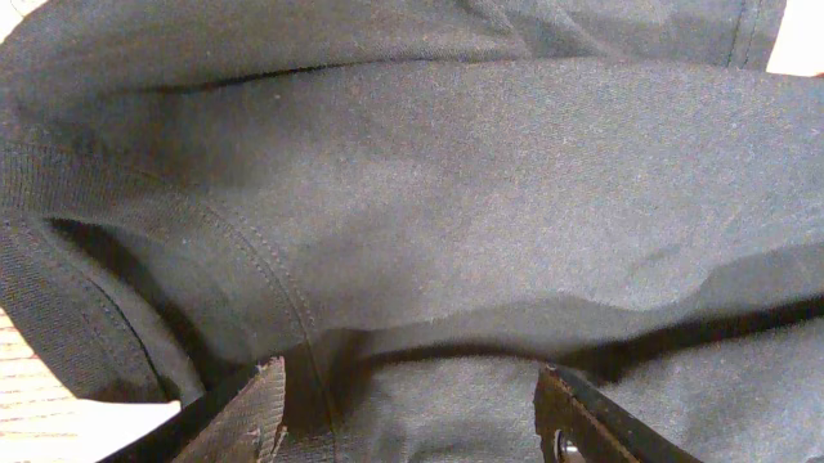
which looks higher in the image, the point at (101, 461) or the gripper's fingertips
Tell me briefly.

The gripper's fingertips are higher in the image.

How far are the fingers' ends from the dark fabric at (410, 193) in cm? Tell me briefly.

Distance is 8.0 cm.

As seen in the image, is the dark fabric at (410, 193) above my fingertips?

Yes.

